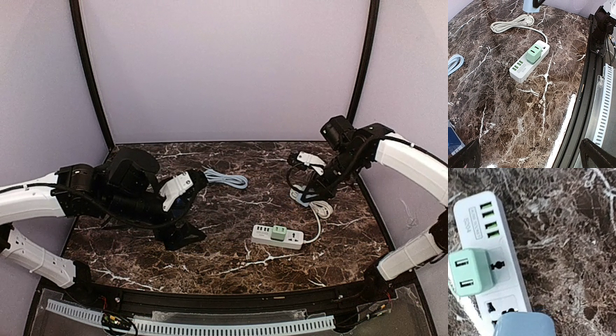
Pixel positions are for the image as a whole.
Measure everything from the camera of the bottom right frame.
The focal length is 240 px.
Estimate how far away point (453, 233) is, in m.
0.280
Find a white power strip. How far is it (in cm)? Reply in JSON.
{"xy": [487, 239], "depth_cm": 24.3}
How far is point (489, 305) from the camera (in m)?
0.239
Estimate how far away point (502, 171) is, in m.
0.276
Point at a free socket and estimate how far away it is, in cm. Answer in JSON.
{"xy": [502, 306], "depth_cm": 23.8}
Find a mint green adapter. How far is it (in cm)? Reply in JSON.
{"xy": [472, 270], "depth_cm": 19.7}
